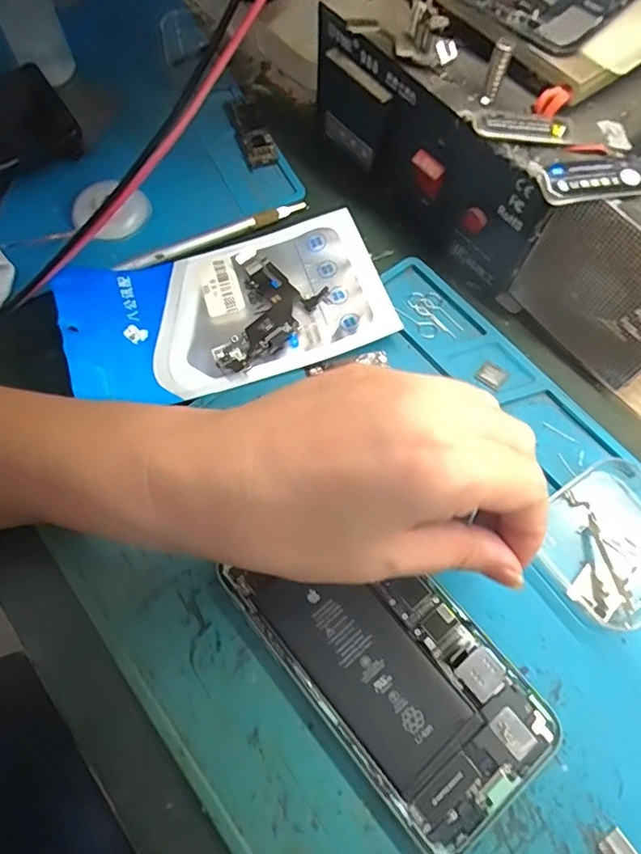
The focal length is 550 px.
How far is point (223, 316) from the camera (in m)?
0.280
